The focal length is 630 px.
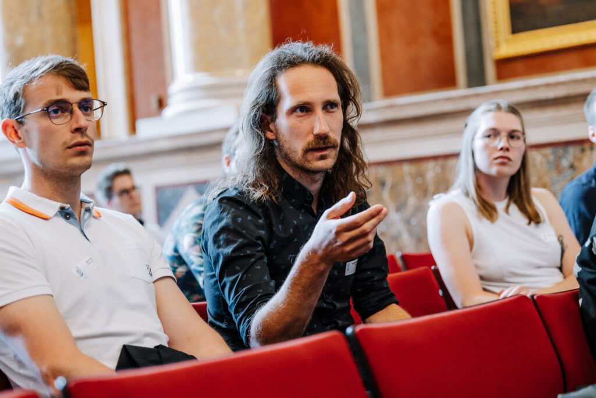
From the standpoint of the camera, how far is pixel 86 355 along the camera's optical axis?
1.41m

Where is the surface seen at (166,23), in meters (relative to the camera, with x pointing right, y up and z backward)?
(-1.32, 1.76, -6.27)

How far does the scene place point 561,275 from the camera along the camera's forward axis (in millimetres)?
2471

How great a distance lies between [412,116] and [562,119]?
904mm

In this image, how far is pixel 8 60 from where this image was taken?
5051 mm

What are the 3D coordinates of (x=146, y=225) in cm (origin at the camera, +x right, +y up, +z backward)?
(-104, -18, -431)

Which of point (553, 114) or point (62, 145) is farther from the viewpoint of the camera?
point (553, 114)

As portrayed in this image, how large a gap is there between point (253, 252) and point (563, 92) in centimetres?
282

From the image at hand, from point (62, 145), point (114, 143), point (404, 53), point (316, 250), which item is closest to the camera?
point (316, 250)

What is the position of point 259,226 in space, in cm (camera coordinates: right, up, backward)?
(-10, -8, -169)

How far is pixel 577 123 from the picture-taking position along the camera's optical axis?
3.73m

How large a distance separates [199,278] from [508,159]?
1318 mm

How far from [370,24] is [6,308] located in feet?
16.3

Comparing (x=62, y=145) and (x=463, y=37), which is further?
(x=463, y=37)

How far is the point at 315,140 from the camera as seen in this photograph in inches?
69.4

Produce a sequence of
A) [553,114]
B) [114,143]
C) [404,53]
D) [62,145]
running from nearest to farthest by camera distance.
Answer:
[62,145] → [553,114] → [114,143] → [404,53]

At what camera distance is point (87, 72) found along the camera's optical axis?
183 centimetres

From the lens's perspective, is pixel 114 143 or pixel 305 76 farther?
pixel 114 143

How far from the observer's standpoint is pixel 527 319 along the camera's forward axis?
1.48 meters

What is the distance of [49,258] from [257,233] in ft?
1.70

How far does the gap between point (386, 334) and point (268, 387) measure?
0.31 m

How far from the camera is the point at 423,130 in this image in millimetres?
4070

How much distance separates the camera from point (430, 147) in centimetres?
405
